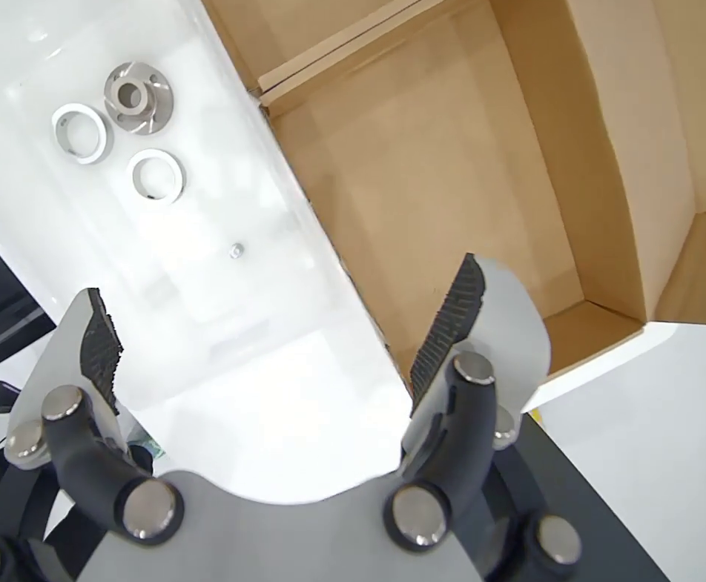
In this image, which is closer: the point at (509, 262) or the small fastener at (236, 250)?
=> small fastener at (236, 250)
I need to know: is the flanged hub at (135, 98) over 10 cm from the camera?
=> yep
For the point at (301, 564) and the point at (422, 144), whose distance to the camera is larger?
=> point at (422, 144)
